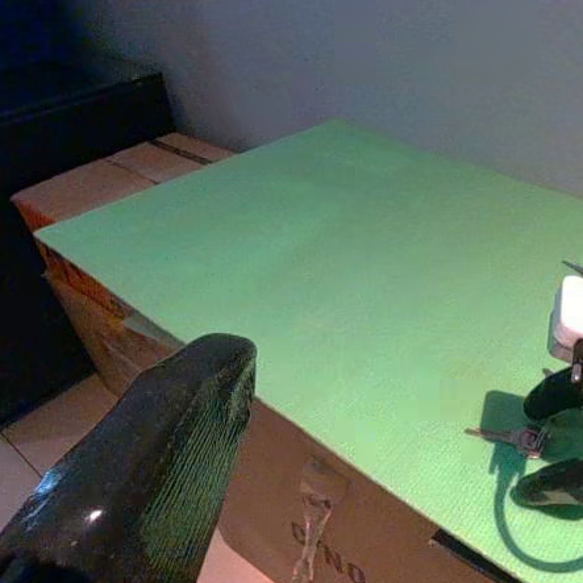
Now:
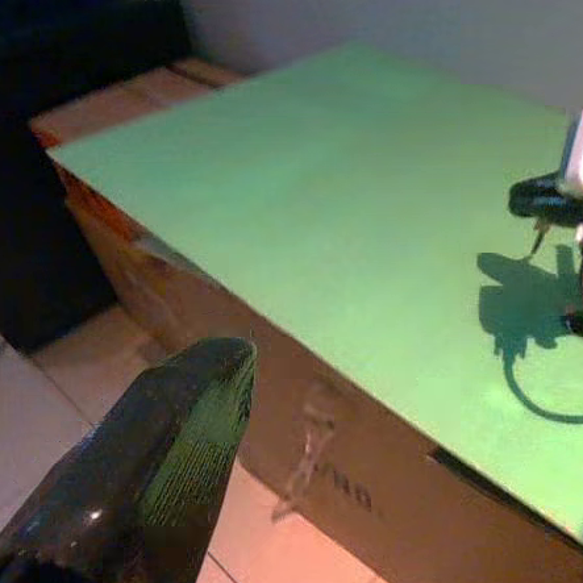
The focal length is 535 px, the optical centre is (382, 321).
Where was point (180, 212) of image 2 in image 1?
[170, 290]
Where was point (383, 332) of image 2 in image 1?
[379, 410]
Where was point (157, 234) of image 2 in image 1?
[145, 314]
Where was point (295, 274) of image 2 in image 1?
[287, 352]
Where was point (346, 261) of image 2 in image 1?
[338, 337]
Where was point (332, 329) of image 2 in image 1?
[327, 409]
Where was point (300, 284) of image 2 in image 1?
[293, 363]
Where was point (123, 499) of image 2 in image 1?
on the gripper
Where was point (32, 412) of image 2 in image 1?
[0, 494]
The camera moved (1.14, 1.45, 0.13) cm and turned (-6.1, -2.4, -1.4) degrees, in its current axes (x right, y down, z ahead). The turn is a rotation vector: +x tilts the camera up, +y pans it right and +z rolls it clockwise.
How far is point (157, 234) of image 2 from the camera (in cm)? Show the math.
Same point in image 1: (145, 314)
Lens distortion: small
Corrected for the turn = (145, 314) rotated by (6.1, 2.4, 1.4) degrees = (171, 252)
Shift in y = 252 − 234 = 18 px
Pixels from centre = 252 − 321 = -69 px
Depth = (focal length × move down − pixels from centre × move ahead) ÷ shift = (535 × 1.45 − (-69) × 0.13) ÷ 18 = (775.75 − (-8.97)) ÷ 18 = 784.72 ÷ 18 = 43.6 cm
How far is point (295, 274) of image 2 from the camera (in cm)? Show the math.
Same point in image 1: (287, 352)
Lens distortion: small
Corrected for the turn = (287, 352) rotated by (6.1, 2.4, 1.4) degrees = (310, 293)
Shift in y = 293 − 274 = 19 px
Pixels from centre = 293 − 321 = -28 px
Depth = (focal length × move down − pixels from centre × move ahead) ÷ shift = (535 × 1.45 − (-28) × 0.13) ÷ 19 = (775.75 − (-3.64)) ÷ 19 = 779.39 ÷ 19 = 41.0 cm
